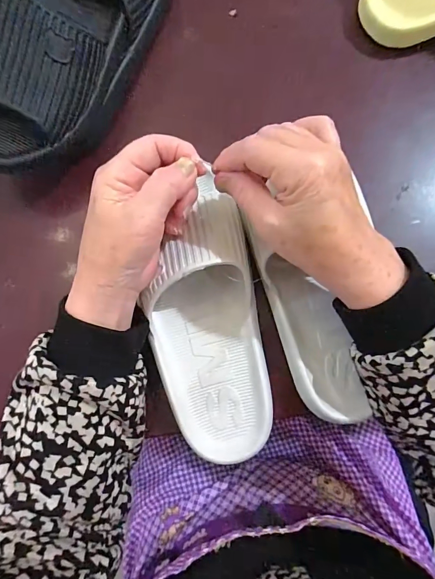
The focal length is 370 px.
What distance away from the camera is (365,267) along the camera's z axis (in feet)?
0.773

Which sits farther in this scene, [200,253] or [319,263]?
[200,253]

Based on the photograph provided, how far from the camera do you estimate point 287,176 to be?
216mm

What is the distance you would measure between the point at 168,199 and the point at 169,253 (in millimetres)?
63

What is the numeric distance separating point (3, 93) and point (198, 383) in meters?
0.281

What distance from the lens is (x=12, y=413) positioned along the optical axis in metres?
0.283

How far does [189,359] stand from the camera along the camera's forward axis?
31.9 cm

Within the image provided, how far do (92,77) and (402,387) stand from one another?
0.359m

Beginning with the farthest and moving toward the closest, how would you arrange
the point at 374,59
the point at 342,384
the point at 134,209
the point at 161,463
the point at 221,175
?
1. the point at 161,463
2. the point at 374,59
3. the point at 342,384
4. the point at 221,175
5. the point at 134,209

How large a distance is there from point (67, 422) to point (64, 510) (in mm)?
63

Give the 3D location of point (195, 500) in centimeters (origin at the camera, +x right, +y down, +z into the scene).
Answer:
(-2.8, 26.8, 46.6)

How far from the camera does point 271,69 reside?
1.257 ft

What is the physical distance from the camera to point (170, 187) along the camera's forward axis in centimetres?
23.2

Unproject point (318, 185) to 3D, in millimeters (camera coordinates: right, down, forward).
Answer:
(58, -60, 212)

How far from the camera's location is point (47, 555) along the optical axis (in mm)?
253

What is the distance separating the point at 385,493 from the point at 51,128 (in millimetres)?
543

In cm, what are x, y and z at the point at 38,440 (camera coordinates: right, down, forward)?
(-12.9, 10.9, 26.5)

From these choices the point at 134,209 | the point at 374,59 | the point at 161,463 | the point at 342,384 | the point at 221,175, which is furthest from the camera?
the point at 161,463

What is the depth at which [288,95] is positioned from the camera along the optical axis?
380 mm

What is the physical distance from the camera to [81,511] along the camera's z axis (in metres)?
0.267

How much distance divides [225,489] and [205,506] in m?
0.031

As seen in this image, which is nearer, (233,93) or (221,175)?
(221,175)

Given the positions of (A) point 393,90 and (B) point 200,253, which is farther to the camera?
(A) point 393,90
